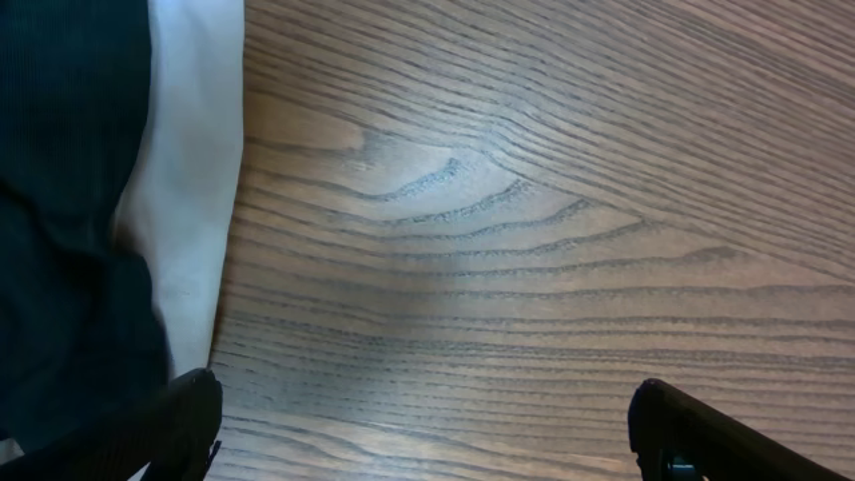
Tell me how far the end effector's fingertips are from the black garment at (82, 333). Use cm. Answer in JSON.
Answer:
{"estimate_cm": 11.3}
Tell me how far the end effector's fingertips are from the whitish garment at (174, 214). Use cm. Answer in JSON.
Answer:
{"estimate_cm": 10.3}
